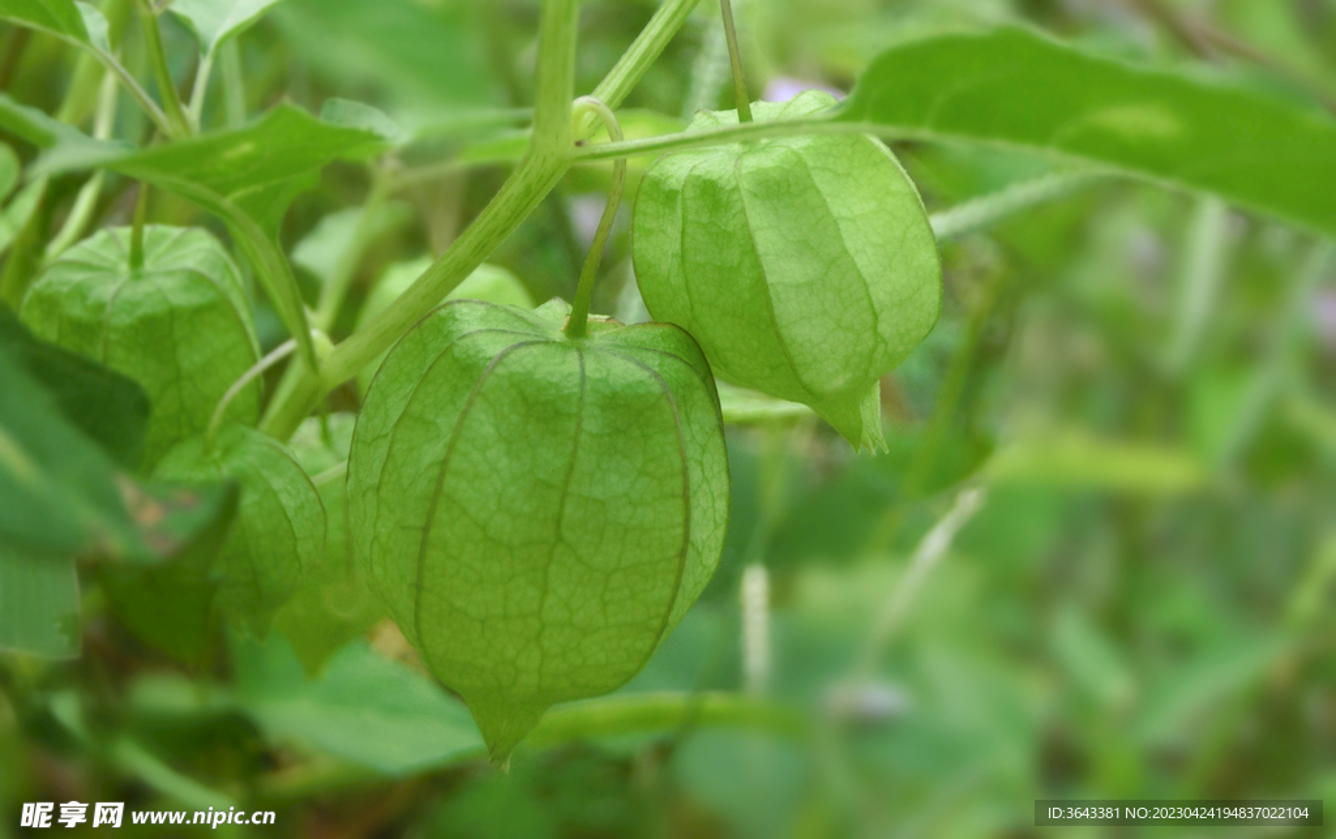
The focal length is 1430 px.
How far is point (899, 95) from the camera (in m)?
0.092
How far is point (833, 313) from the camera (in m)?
0.105
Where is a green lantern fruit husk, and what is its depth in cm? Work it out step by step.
Position in the image: (536, 501)
Opposite edges: (504, 758), (560, 304)
Size in pixels = sqrt((560 - 504)^2 + (758 - 304)^2) = 457 px
Physical size: about 3.3 cm
Distance from the camera = focal length * physical size / size in pixels = 1430 * 3.3 / 457 = 10.3 cm
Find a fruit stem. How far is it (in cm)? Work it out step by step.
Position in the image: (604, 225)
Opposite edges: (582, 337), (607, 107)
Size in pixels = sqrt((607 - 582)^2 + (337 - 107)^2) = 231 px
Physical size: about 1.7 cm
Distance from the camera = focal length * physical size / size in pixels = 1430 * 1.7 / 231 = 10.5 cm
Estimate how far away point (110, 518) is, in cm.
7.9
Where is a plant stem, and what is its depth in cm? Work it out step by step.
Position in the image: (422, 291)
Opposite edges: (269, 433), (568, 118)
Size in pixels = sqrt((568 - 269)^2 + (433 - 118)^2) = 434 px
Physical size: about 3.2 cm
Distance from the camera = focal length * physical size / size in pixels = 1430 * 3.2 / 434 = 10.5 cm
